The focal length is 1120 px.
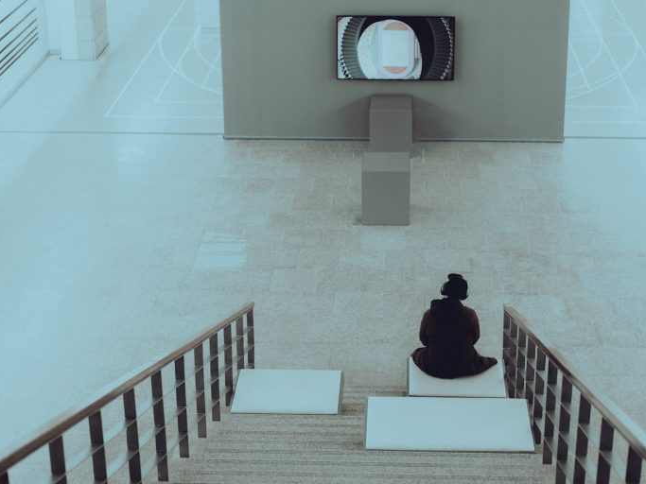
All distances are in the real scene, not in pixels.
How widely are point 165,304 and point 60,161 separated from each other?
4.84m

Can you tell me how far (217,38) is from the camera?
21060 mm

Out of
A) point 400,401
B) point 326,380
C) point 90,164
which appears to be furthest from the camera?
point 90,164

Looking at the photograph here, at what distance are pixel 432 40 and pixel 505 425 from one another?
32.0 ft

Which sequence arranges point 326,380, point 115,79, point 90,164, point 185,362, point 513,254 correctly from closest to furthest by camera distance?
point 326,380, point 185,362, point 513,254, point 90,164, point 115,79

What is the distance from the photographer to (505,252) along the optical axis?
41.7 feet

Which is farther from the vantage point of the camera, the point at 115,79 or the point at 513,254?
the point at 115,79

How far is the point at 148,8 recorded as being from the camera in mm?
23226

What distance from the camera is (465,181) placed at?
1484 centimetres

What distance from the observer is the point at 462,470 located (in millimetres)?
6433

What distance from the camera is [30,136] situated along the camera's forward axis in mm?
16637

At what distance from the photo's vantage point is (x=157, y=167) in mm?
15405

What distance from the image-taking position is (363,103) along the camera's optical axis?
1623cm

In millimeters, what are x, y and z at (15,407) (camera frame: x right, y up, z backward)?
(-2668, -1441, -9759)

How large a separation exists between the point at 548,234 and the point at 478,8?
4.14 metres

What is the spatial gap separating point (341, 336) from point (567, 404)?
17.1 ft

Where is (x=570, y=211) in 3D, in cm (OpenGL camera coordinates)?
(306, 38, -1383)

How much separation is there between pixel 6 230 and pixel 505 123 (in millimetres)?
7200

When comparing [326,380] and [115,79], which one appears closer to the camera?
[326,380]

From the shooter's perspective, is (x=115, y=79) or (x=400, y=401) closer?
(x=400, y=401)

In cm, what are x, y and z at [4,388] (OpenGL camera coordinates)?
(-286, -132, -1008)

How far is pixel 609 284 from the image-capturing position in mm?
11942

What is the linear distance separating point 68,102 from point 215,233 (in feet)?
19.2
